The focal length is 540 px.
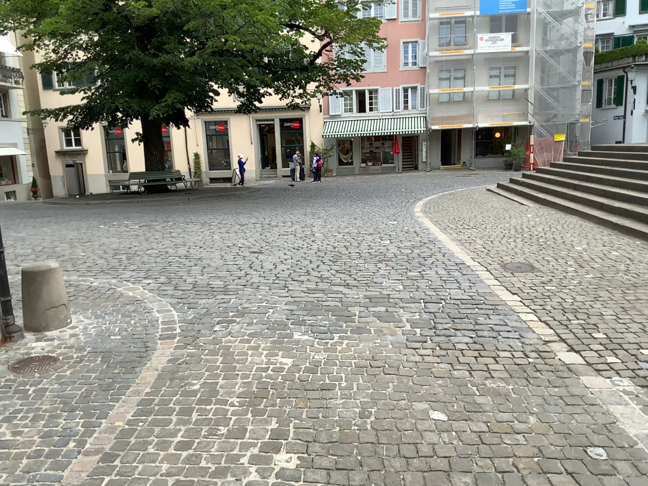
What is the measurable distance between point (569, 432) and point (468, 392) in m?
0.58

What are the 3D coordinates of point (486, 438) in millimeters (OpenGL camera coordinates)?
(796, -926, -2557)

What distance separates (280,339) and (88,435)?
1.54 m

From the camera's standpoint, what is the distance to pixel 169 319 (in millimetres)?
4238

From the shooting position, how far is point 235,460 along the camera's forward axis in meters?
2.38

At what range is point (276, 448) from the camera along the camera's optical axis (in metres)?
2.48

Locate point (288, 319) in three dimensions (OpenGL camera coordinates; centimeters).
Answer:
(-24, -60, -429)

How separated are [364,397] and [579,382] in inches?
50.5

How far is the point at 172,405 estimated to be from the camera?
9.46 feet

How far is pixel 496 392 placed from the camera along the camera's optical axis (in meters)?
3.04

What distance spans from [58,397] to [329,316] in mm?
2099

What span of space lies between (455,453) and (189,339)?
2085 millimetres

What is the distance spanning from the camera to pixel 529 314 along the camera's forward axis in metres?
4.40

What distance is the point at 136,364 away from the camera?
3.39 m

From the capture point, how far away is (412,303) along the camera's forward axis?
4.73m

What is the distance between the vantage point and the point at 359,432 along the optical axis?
262cm

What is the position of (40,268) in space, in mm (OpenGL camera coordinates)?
(-2012, -181, -3891)
